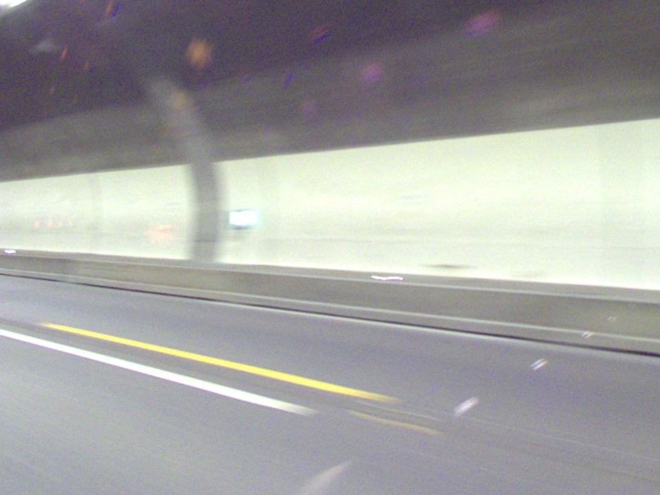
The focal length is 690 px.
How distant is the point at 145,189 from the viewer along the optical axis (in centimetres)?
2318

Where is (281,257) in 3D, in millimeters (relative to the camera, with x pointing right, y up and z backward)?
(-1265, -245, -18682)

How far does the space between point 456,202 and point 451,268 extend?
1.39 metres

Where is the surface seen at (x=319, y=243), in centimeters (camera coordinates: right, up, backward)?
(-25, 12, -1774)

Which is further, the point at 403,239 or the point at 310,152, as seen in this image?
the point at 310,152

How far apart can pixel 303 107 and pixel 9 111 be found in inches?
569

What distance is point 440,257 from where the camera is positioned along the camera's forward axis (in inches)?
592

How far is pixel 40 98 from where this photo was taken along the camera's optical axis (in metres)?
23.5

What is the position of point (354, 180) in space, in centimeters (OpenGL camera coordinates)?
(63, 158, -1663)

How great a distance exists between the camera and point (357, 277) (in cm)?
1665

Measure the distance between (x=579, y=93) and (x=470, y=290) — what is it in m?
4.57

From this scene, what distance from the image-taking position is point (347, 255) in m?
17.0

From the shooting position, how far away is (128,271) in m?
24.0

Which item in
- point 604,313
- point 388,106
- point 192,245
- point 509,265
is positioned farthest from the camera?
point 192,245

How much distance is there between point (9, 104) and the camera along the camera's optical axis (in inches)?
990

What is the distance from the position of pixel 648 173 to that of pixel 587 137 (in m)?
1.24

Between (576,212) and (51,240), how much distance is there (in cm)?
2245

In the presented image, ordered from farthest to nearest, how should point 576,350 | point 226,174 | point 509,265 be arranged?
point 226,174, point 509,265, point 576,350

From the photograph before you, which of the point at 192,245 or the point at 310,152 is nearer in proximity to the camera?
the point at 310,152

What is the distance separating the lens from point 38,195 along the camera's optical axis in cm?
2884

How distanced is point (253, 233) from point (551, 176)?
927 centimetres

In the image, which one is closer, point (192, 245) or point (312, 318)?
point (312, 318)

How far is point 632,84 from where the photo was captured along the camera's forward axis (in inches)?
444
